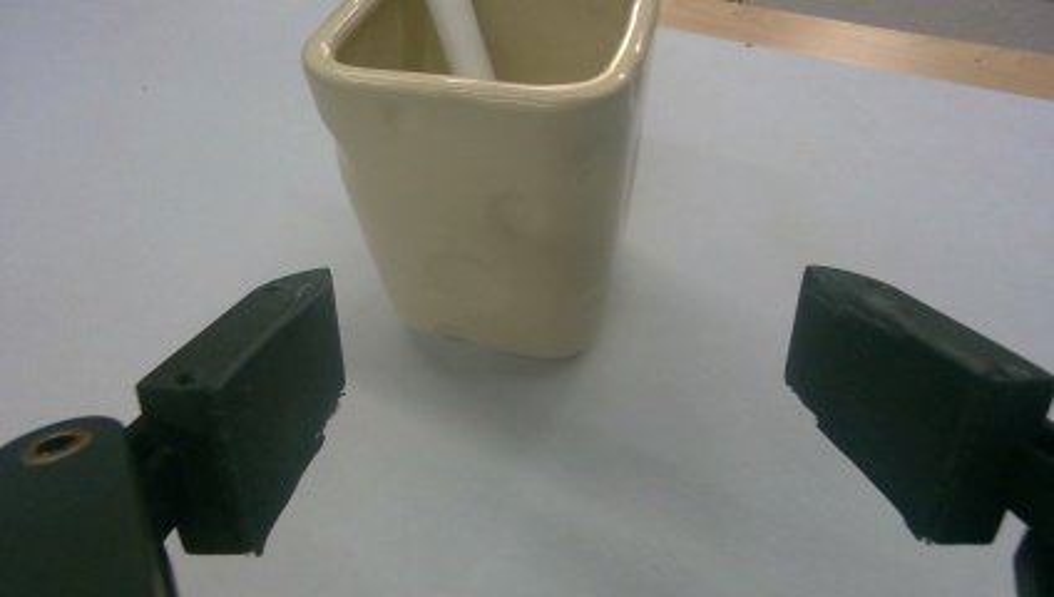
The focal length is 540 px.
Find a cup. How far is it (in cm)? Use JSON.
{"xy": [498, 187], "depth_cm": 13.2}
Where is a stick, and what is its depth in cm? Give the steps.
Position in the image: (461, 36)
Edge pixels: (442, 45), (480, 33)
Size in pixels = √((480 - 442)² + (45 - 33)²) = 40 px
True size ≈ 1.2 cm
Depth = focal length · true size / size in pixels = 540 · 1.2 / 40 = 16.2 cm
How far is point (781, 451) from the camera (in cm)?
17.8
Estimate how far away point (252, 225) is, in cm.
24.9
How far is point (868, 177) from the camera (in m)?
0.257
